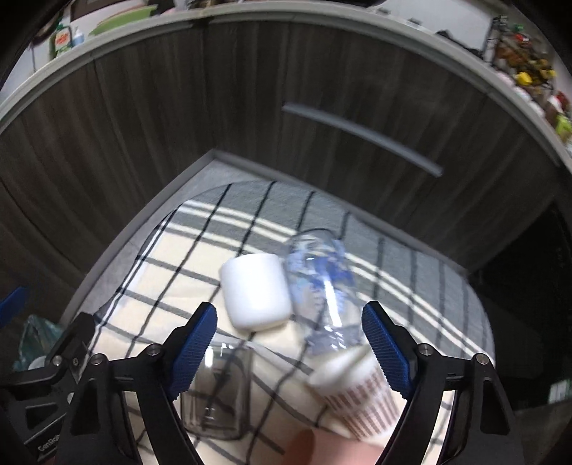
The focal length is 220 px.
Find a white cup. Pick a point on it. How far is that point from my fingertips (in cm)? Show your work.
Where the fingertips would meet: pixel (291, 306), depth ≈ 12.9 cm
White cup: pixel (255, 295), depth ≈ 19.0 cm
Ahead = object depth − fingertip depth = 19.0 − 12.9 = 6.1 cm
Right of the fingertips ≈ -3.2 cm
Down from the fingertips ≈ 0.7 cm
Total distance = √(ahead² + right² + down²) = √(6.1² + (-3.2)² + 0.7²) = 6.9 cm
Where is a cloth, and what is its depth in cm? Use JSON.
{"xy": [172, 265], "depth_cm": 25.7}
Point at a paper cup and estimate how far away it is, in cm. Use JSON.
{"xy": [361, 401], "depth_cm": 14.7}
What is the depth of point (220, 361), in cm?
20.3
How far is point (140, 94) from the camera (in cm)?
47.4
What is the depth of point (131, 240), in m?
0.79
